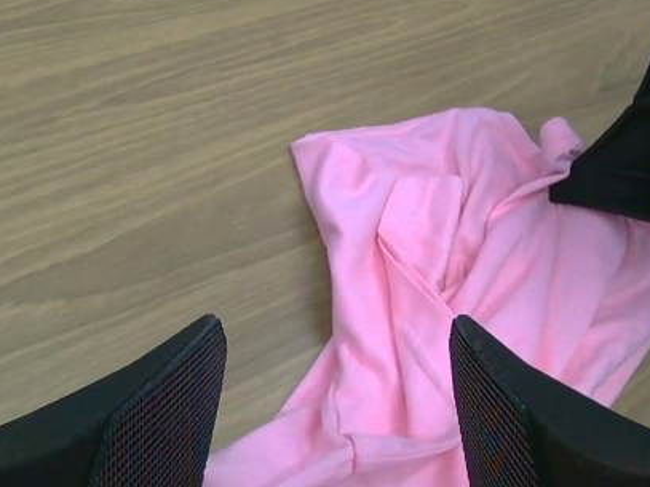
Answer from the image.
Q1. What's the range from the camera to point column 416, row 147?
[A] 19.4 cm [B] 37.0 cm
A1. [B] 37.0 cm

Q2. Estimate the camera's range to point column 288, row 190.
[A] 131.7 cm [B] 68.6 cm [C] 35.8 cm [D] 18.7 cm
A2. [C] 35.8 cm

Q3. Camera distance of point column 564, row 150?
[A] 37.5 cm [B] 19.6 cm
A3. [A] 37.5 cm

Q4. what is distance between point column 259, row 114 and point column 393, row 428
[A] 19.9 cm [B] 35.9 cm [C] 11.1 cm
A4. [A] 19.9 cm

Q5. Depth of point column 476, row 473 from the viewer?
[A] 11.5 cm [B] 16.4 cm
A5. [A] 11.5 cm

